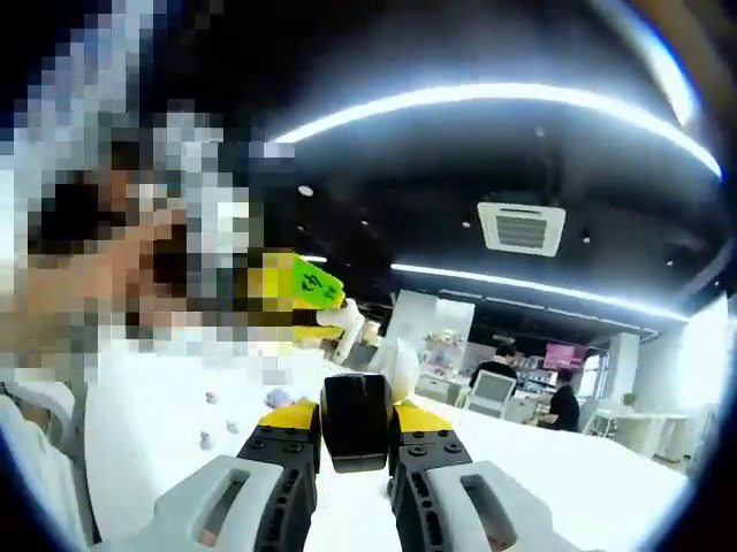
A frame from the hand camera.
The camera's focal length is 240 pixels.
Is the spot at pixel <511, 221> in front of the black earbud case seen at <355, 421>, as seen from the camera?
Nope
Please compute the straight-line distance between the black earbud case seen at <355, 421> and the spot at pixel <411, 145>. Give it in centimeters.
235.3 cm
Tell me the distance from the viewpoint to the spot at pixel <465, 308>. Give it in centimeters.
413.5 cm
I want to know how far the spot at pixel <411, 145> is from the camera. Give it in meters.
1.918 m
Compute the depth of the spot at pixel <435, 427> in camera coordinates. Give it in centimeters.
8.4 cm
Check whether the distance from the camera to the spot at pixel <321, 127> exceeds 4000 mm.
Nope
